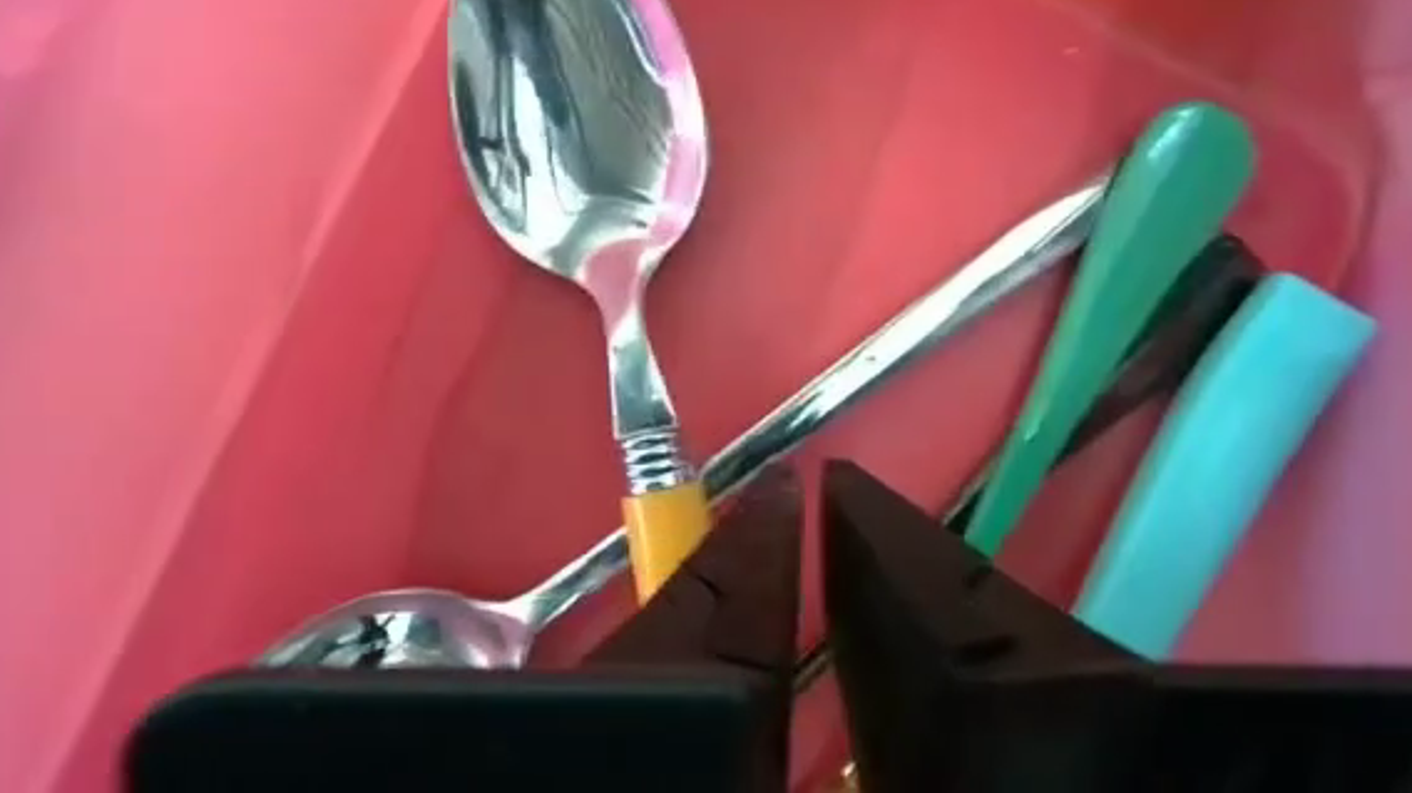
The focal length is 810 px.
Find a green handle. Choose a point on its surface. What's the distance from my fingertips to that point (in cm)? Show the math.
Where the fingertips would meet: pixel (807, 493), depth: about 11.0 cm
Green handle: pixel (1182, 180), depth: about 13.4 cm
Forward = object depth - fingertip depth = 13.4 - 11.0 = 2.4 cm
Right of the fingertips: about 6.5 cm
Down from the fingertips: about -4.8 cm
Total distance = sqrt(forward^2 + right^2 + down^2) = sqrt(2.4^2 + 6.5^2 + (-4.8)^2) = 8.4 cm
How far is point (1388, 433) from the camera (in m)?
0.14
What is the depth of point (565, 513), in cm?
14.4
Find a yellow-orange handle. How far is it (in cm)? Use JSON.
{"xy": [667, 515], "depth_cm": 12.9}
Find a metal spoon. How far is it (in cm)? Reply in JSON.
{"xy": [573, 85], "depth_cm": 13.0}
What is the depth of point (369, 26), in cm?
14.3
